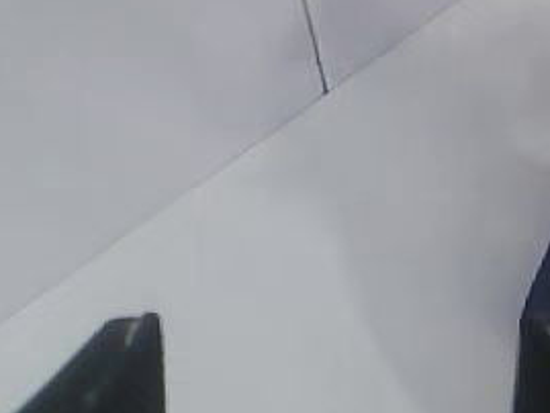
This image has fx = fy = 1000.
Prompt: Need the closer of the spot at pixel 456,315 and the spot at pixel 313,146 to the camera. Use a full sentence.
Response: Of the spot at pixel 456,315 and the spot at pixel 313,146, nearest the camera position is the spot at pixel 456,315.

Prompt: Need the closer of the spot at pixel 99,301 and the spot at pixel 5,125 to the camera. Use a full sentence.
Response: Of the spot at pixel 99,301 and the spot at pixel 5,125, nearest the camera position is the spot at pixel 5,125.

Prompt: Need the closer of the spot at pixel 407,344 and the spot at pixel 313,54 to the camera. Use a full sentence.
Response: Of the spot at pixel 407,344 and the spot at pixel 313,54, nearest the camera position is the spot at pixel 407,344.

Prompt: Find the real distance, not the image one, between the spot at pixel 99,301 and the tabletop near 342,219. Use a full sentence.
Response: A string stretched from the spot at pixel 99,301 to the tabletop near 342,219 would measure 17.7 centimeters.

Prompt: I want to know how far the tabletop near 342,219 is from the camera. Use a full sentence.
Response: The camera sees the tabletop near 342,219 at a depth of 70.6 centimeters.

Prompt: If I'm looking through this camera, how far away is the spot at pixel 332,328? Use a full sentence.
Response: The range from the camera to the spot at pixel 332,328 is 65.6 centimeters.

Prompt: Taking depth into account, what's the distance between the spot at pixel 456,315 and the spot at pixel 332,328? Use a full sentence.
Response: As the crow flies, the spot at pixel 456,315 to the spot at pixel 332,328 is 8.0 centimeters.

